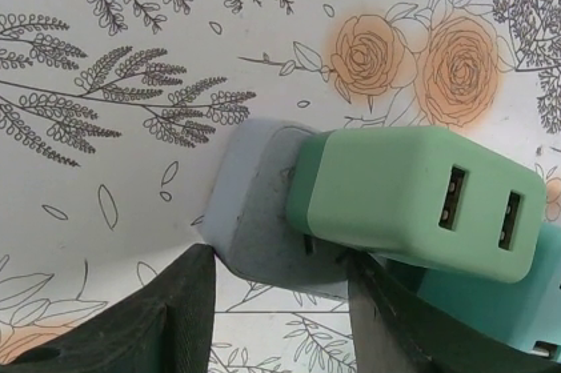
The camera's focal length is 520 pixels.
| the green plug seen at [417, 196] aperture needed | 1 in. |
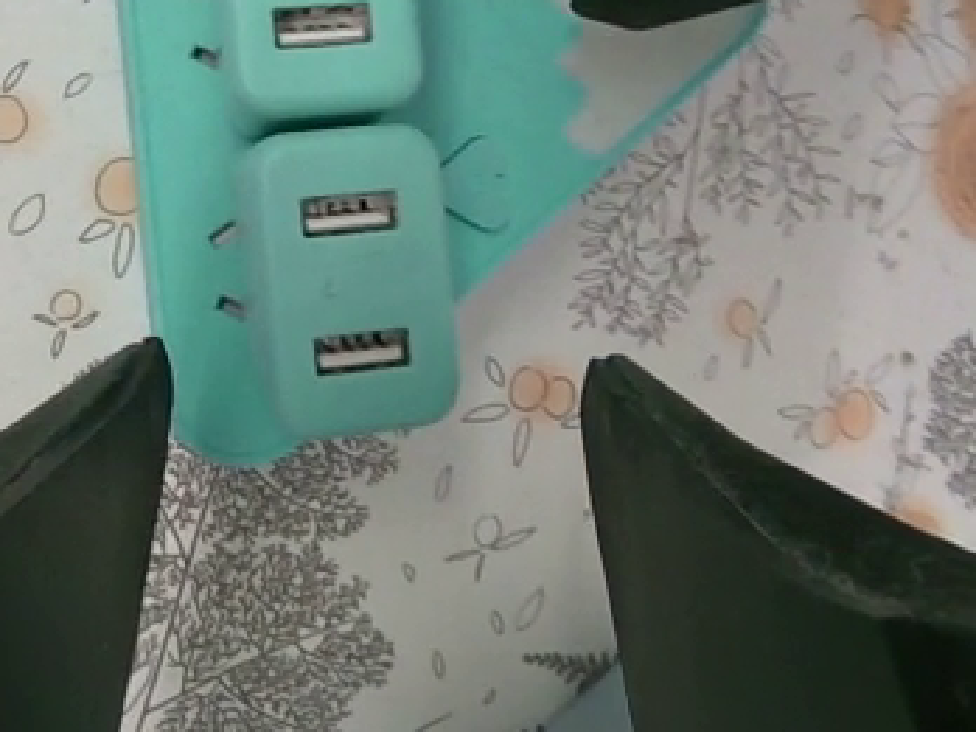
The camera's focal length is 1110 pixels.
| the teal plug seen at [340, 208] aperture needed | 1 in. |
